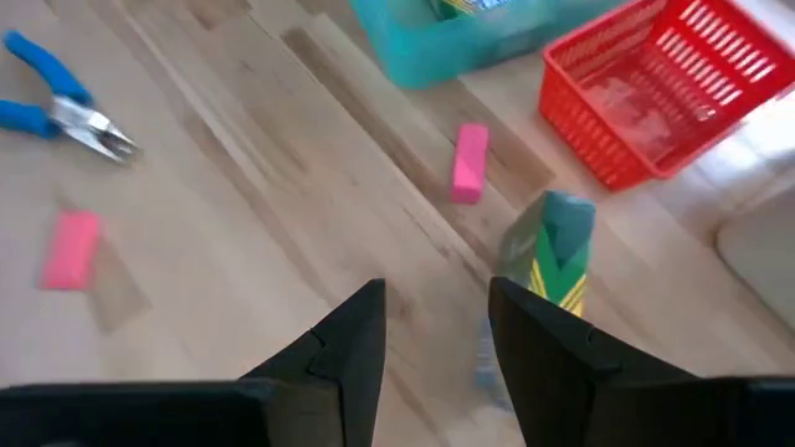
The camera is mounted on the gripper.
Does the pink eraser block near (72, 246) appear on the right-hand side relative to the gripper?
No
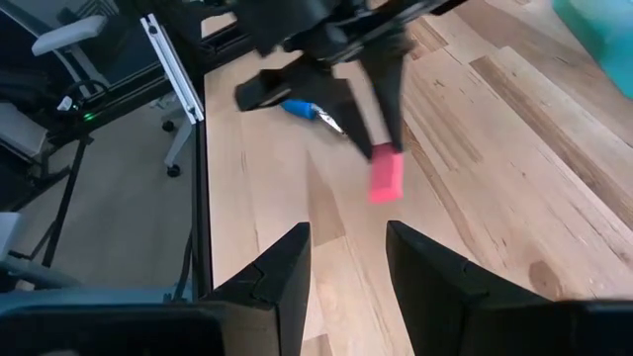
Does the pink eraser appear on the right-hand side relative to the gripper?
Yes
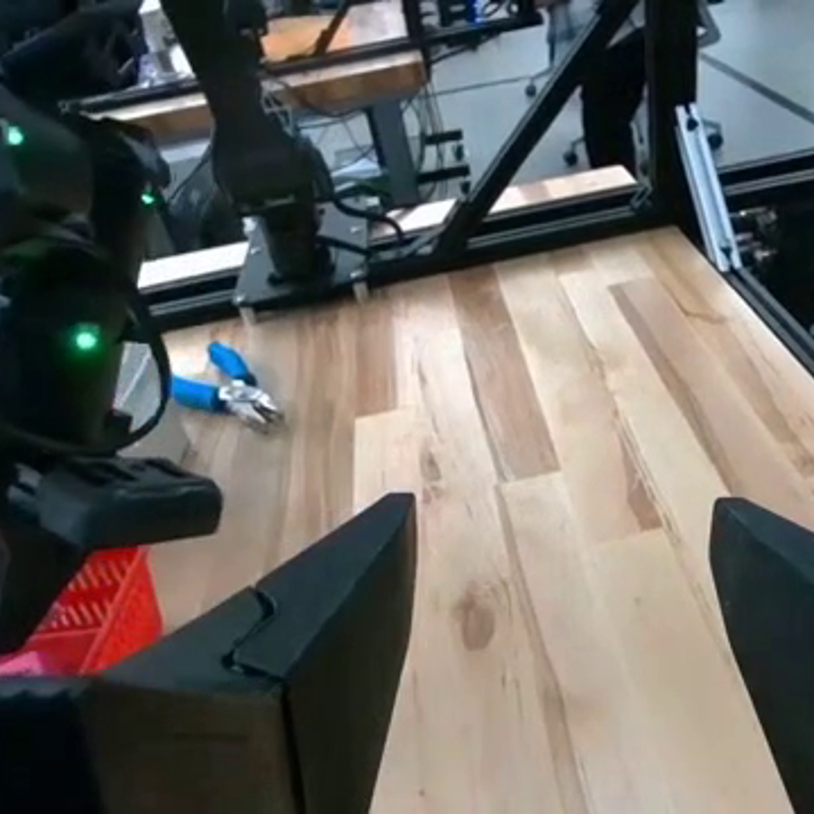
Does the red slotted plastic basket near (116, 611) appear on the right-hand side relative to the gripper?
No
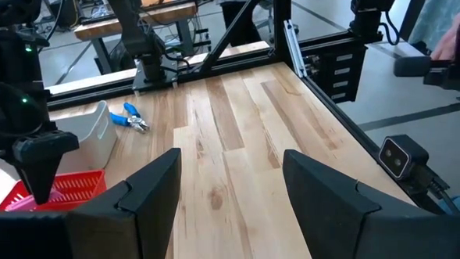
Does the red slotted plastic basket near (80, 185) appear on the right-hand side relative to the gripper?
No
